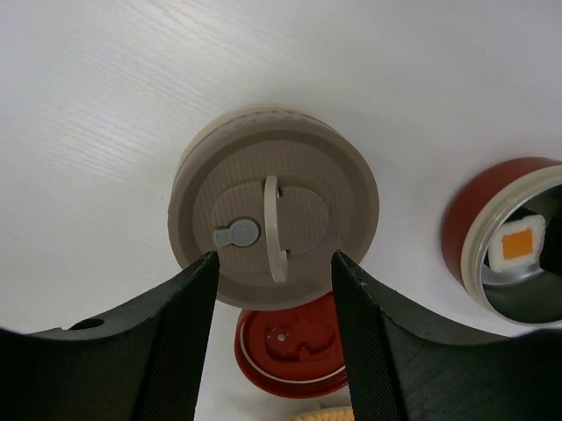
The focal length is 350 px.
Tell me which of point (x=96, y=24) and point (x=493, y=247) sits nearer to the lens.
point (x=96, y=24)
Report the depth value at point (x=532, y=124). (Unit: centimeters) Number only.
24.2
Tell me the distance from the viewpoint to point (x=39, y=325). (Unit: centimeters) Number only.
28.1
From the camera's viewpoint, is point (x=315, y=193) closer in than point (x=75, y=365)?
no
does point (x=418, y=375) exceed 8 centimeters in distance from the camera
no
